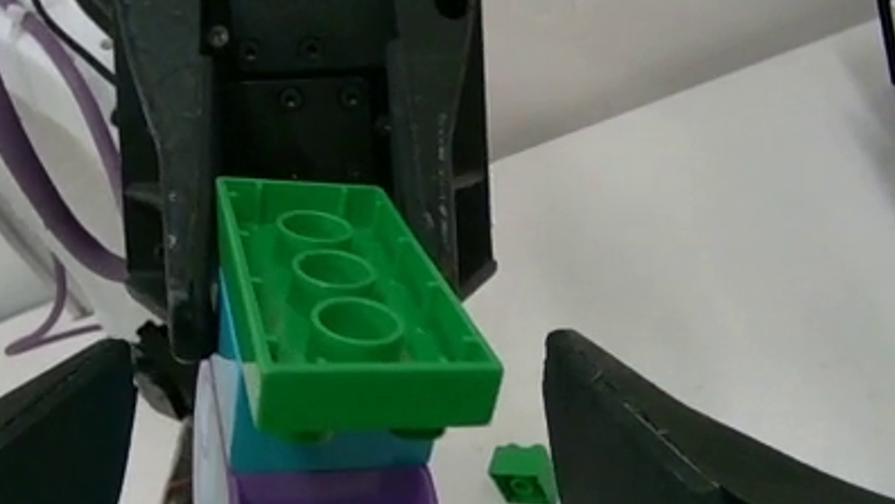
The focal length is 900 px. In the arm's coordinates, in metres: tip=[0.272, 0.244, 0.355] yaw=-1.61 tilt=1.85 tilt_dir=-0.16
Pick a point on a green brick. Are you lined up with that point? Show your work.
Green brick: at (358, 340)
Where the gripper would land if lowered vertically: (339, 350)
Error right in the picture ~ 0.011 m
Error up in the picture ~ -0.019 m
Picture right, in the arm's axes = (cos(yaw), sin(yaw)) = (cos(-1.61), sin(-1.61)) = (-0.039, -0.999)
Picture up, in the arm's axes = (-sin(yaw), cos(yaw)) = (0.999, -0.039)
Move = error right * picture right + error up * picture up = 0.011 * (-0.039, -0.999) + (-0.019) * (0.999, -0.039) = (-0.019, -0.010) m
New position = tip + move = (0.272, 0.244) + (-0.019, -0.010) = (0.253, 0.234) m
Length of the move = sqrt((-0.019)**2 + (-0.010)**2) = 0.021 m
Lined up (within 0.02 m)? 0.021 >= 0.02, so no
